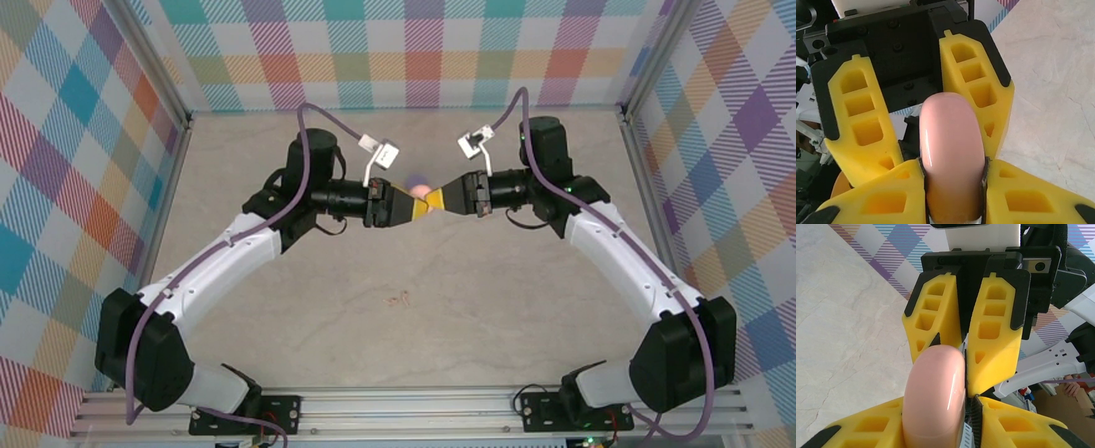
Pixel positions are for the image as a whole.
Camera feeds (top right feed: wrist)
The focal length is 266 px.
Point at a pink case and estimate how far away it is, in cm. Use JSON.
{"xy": [950, 157], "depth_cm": 7.8}
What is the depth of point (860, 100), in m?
0.109
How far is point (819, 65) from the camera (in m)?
0.116
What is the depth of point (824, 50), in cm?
12.8
